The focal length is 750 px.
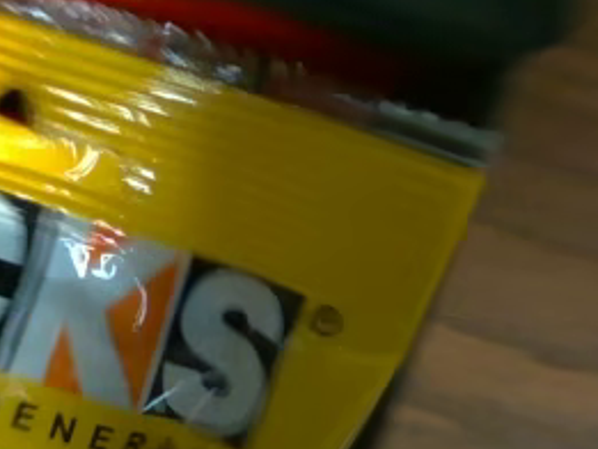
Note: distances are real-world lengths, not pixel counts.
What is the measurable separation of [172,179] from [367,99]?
25 mm

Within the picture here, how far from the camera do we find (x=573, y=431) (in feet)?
0.63

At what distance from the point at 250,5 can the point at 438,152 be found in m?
0.03

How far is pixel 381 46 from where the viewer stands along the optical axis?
9.0 centimetres

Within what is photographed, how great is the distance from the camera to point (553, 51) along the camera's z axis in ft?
0.57

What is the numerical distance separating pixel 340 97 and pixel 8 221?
0.04 m

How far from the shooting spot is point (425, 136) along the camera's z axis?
94 millimetres

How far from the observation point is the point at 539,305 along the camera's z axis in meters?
0.18

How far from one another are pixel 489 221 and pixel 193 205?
105mm

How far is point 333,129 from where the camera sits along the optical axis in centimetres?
9.1

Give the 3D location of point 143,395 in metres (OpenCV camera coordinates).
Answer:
(-0.019, 0.021, 0.088)

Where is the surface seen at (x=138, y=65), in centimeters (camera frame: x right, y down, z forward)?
(-1.9, -1.9, 8.7)

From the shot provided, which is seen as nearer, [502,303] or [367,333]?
[367,333]

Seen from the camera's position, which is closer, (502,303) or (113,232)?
(113,232)

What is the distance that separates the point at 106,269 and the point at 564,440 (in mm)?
146

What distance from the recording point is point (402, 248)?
0.09 meters

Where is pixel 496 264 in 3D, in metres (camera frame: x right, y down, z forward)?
(0.044, 0.010, 0.181)

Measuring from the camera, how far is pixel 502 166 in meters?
0.18

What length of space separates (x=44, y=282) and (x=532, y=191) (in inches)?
4.91

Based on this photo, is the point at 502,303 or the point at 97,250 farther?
the point at 502,303

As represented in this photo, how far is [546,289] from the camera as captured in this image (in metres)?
0.18
